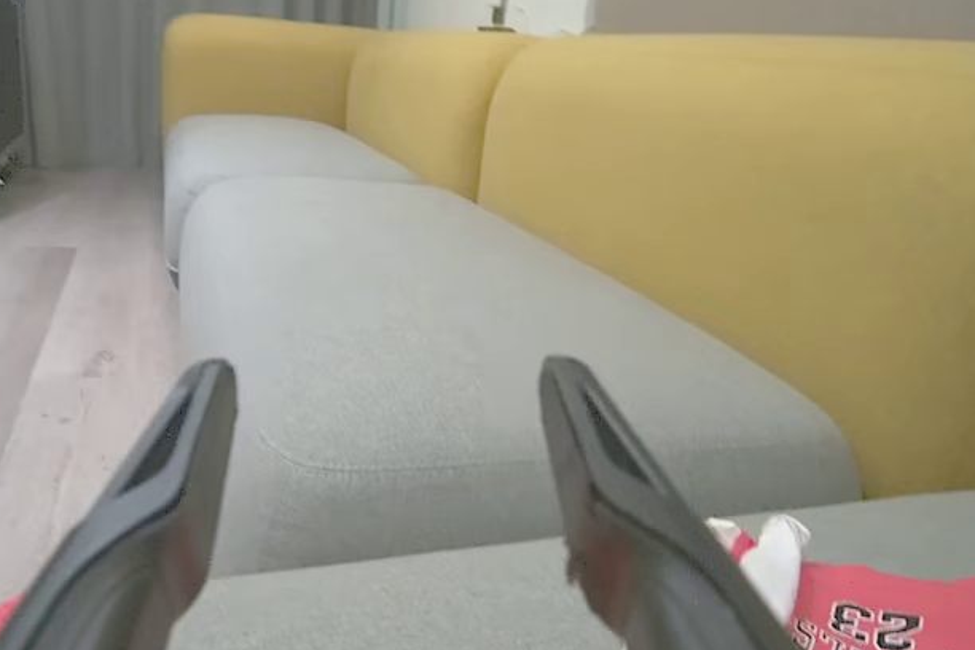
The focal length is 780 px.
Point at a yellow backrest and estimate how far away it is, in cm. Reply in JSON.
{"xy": [881, 204], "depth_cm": 72.4}
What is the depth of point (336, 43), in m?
2.590
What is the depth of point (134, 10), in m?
3.184
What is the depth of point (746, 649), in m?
0.068
